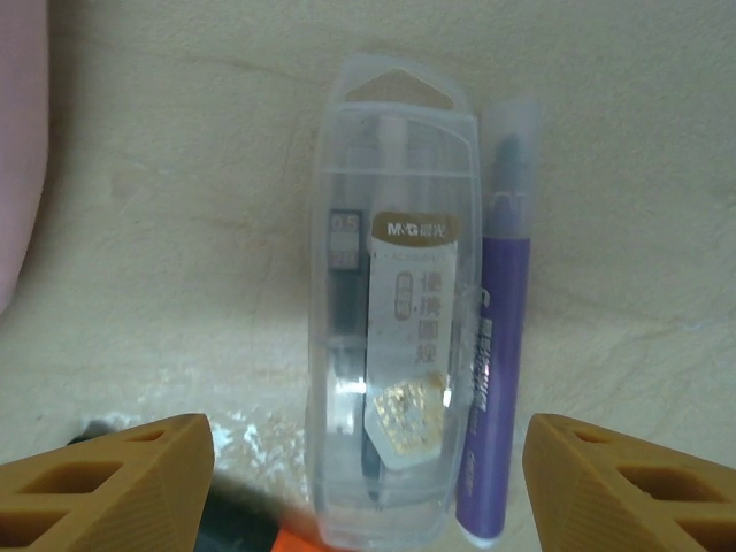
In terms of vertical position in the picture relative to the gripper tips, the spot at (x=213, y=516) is further down.
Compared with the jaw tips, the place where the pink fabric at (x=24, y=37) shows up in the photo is higher.
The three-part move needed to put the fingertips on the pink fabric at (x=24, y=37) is 9.5 centimeters left, 7.5 centimeters up and 6.9 centimeters forward.
